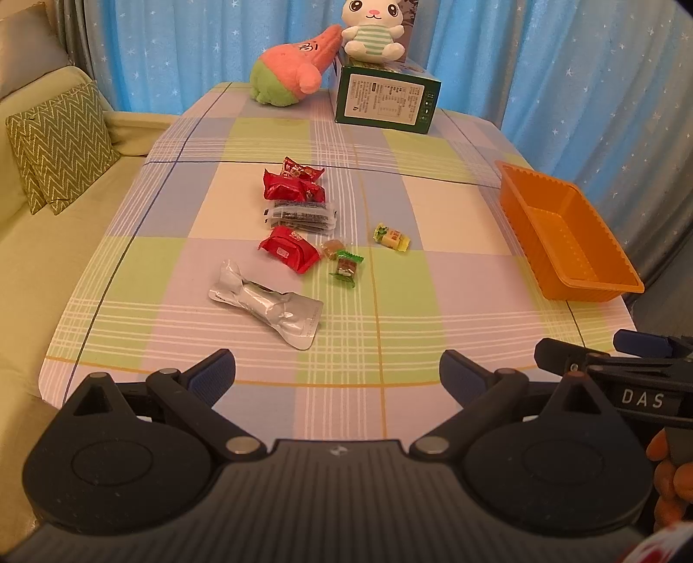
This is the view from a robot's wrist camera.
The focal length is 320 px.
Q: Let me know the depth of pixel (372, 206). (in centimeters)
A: 45.1 centimeters
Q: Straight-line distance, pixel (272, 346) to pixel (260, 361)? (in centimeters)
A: 1.9 centimeters
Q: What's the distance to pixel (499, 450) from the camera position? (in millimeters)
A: 54 millimeters
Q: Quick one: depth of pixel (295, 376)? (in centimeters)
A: 27.9 centimeters
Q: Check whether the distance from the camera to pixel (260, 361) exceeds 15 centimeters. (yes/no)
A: yes
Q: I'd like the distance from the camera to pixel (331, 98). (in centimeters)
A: 66.9 centimeters
